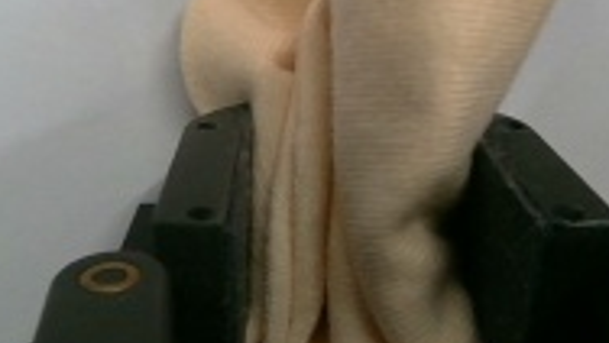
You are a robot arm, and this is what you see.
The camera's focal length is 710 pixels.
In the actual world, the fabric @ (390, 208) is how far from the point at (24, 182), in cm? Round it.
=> approximately 5cm
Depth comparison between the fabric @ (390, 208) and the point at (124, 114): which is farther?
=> the point at (124, 114)
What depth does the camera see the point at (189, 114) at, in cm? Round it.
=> approximately 11cm
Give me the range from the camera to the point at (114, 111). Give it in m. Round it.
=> approximately 0.11m
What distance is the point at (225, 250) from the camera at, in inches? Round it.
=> approximately 3in
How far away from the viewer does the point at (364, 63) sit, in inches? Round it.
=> approximately 3in
